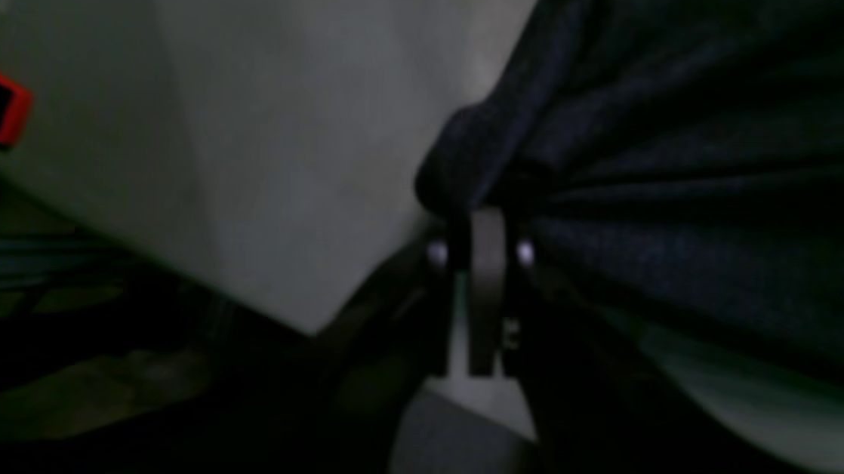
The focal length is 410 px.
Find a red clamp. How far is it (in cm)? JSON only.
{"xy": [3, 96], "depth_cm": 19.0}
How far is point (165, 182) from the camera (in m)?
0.193
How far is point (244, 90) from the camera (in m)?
0.189
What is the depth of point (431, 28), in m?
0.181
